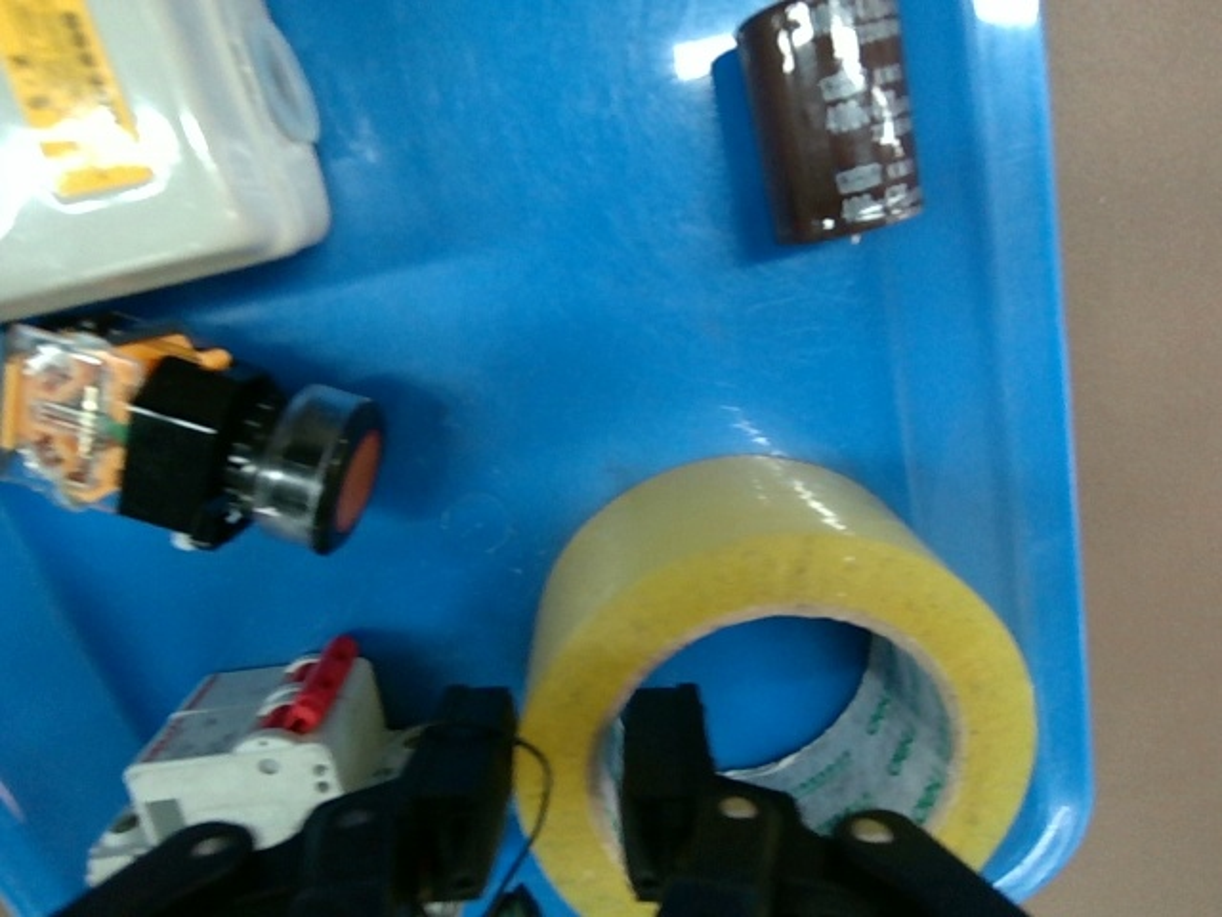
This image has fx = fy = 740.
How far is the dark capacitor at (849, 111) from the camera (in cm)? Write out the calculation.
True size ≈ 2.7 cm
Edge pixels: (758, 129), (907, 101)
Size in the image = √((907 - 758)² + (129 - 101)²) = 152 px
Depth = focal length × true size / size in the image = 740 × 2.7 / 152 = 13.1 cm
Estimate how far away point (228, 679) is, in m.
0.188
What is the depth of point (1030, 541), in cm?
16.0
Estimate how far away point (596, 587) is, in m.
0.148
